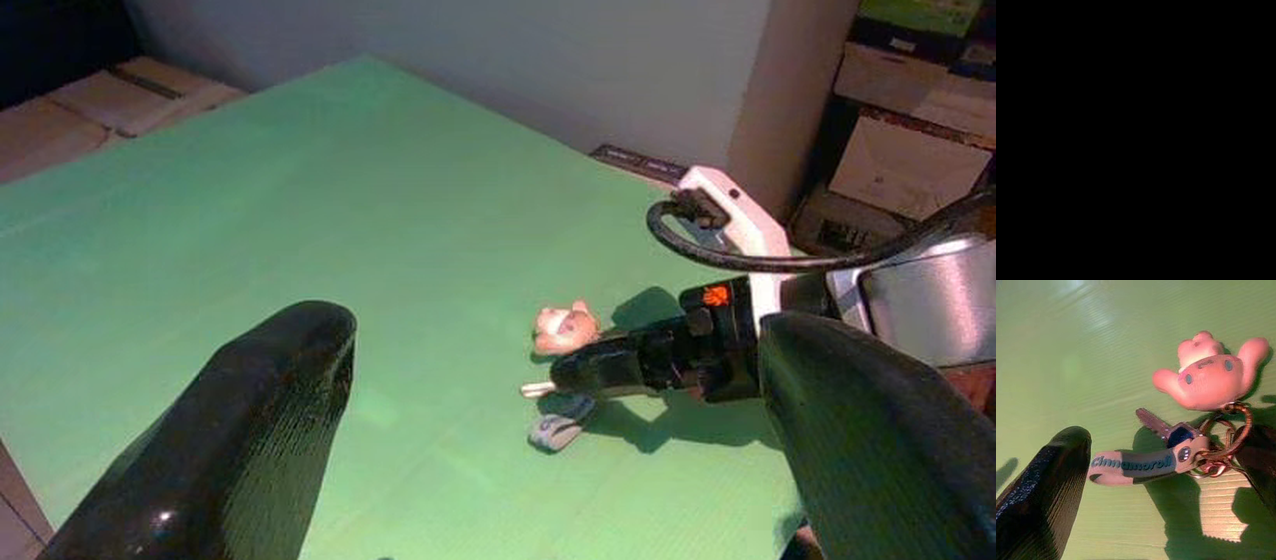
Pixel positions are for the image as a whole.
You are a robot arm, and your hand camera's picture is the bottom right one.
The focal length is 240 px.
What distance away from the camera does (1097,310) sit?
18.0 centimetres

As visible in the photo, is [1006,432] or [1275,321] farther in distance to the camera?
[1006,432]

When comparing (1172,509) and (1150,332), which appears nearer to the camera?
(1172,509)

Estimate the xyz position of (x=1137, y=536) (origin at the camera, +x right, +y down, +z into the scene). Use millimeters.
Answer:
(1, 57, 117)

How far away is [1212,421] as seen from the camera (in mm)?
110

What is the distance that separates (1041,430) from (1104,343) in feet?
0.261

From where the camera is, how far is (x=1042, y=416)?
7.26 inches

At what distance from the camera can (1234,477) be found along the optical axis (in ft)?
0.331

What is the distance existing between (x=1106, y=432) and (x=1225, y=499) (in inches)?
3.05

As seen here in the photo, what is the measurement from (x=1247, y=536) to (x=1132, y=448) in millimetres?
68

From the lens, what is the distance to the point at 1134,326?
15.4cm

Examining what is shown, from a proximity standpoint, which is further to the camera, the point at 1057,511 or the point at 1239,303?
the point at 1239,303

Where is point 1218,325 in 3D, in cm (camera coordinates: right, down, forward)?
(4.3, -5.0, 12.0)

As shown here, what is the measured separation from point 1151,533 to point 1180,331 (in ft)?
0.357

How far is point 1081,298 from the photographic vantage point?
0.645 ft

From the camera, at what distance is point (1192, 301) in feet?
0.436

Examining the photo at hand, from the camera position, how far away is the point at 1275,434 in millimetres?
77
